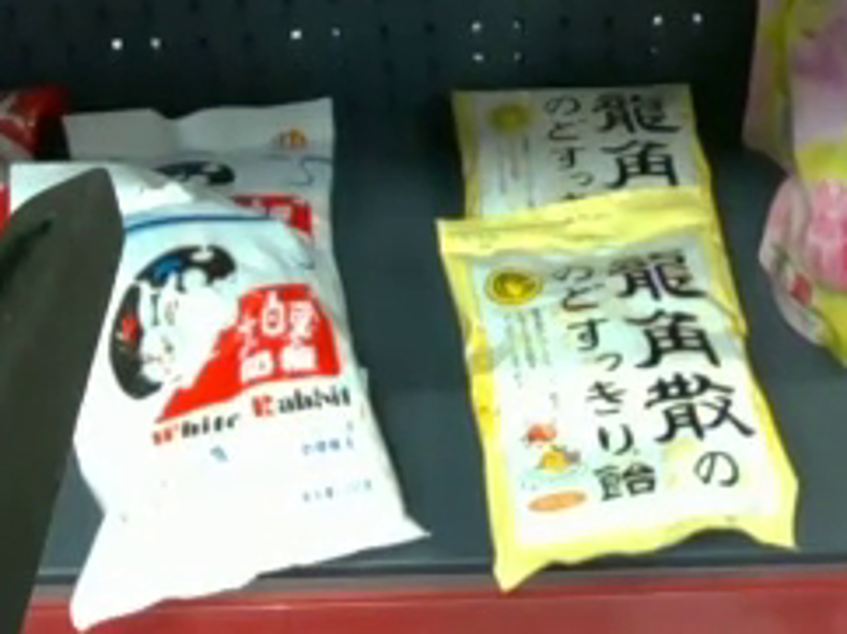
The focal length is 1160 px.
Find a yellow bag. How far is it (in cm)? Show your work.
Pixel: (631, 439)
Endpoints: (477, 406), (747, 362)
Size in the image = sqrt((747 - 477)^2 + (406 - 362)^2) = 274 px
True size ≈ 10.4 cm
Distance = focal length * true size / size in the image = 1160 * 10.4 / 274 = 44.0 cm
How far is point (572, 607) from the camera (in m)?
0.396
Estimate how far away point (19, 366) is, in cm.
9.9
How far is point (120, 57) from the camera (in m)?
0.528
